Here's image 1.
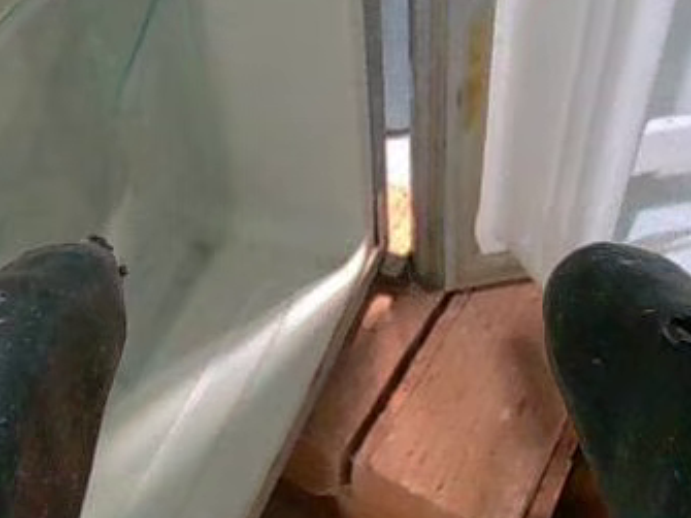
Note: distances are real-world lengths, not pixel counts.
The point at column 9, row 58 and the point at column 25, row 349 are 0.241 m apart.
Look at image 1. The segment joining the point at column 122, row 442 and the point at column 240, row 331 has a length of 0.083 m.
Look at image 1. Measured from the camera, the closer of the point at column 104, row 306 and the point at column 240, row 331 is the point at column 104, row 306.
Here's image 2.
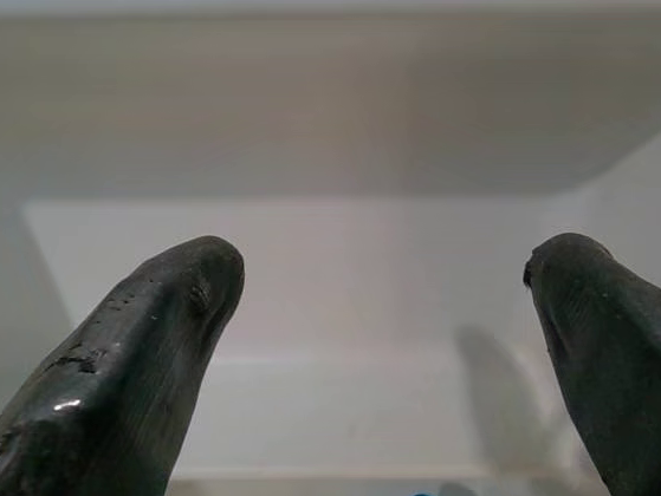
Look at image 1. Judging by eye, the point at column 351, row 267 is 0.472 m from the camera.
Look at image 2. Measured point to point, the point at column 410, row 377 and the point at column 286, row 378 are 0.054 m apart.
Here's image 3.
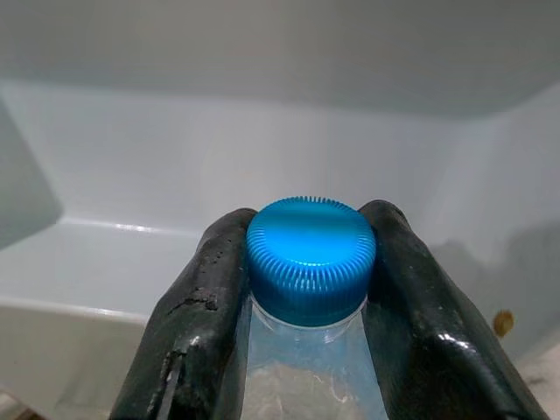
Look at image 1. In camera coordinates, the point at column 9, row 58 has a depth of 0.279 m.
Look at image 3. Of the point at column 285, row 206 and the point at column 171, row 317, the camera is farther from the point at column 285, row 206.
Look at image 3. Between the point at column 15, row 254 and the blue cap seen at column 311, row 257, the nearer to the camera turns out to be the blue cap seen at column 311, row 257.
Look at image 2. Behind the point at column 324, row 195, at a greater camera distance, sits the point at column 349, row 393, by 0.039 m.
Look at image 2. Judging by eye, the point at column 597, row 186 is 0.153 m from the camera.
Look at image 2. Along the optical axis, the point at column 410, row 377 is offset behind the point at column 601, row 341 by 0.135 m.
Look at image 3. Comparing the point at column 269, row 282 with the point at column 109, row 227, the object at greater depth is the point at column 109, row 227.
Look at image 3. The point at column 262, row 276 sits 0.074 m from the camera.
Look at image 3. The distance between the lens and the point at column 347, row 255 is 0.073 m.
